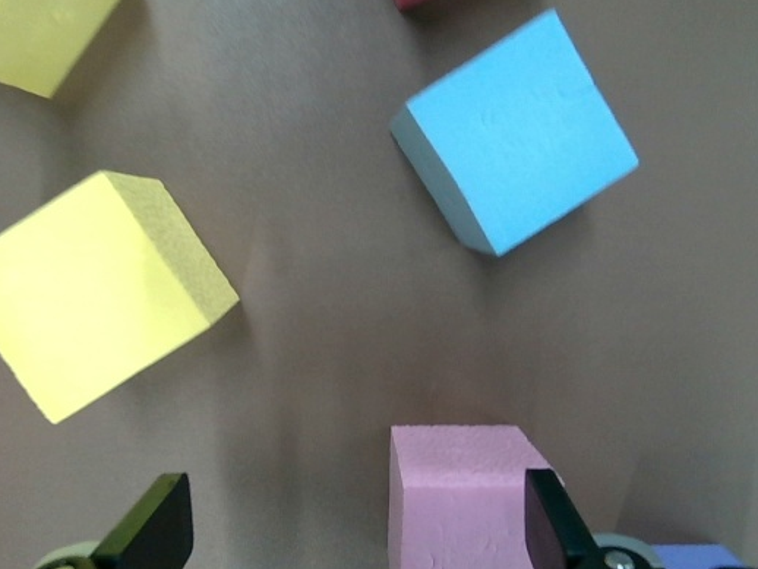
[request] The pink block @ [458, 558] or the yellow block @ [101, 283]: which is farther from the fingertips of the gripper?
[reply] the yellow block
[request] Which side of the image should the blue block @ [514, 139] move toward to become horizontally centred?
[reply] left
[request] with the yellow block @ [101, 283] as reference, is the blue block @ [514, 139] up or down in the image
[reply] up
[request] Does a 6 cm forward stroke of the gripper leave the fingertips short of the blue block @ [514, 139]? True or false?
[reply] false
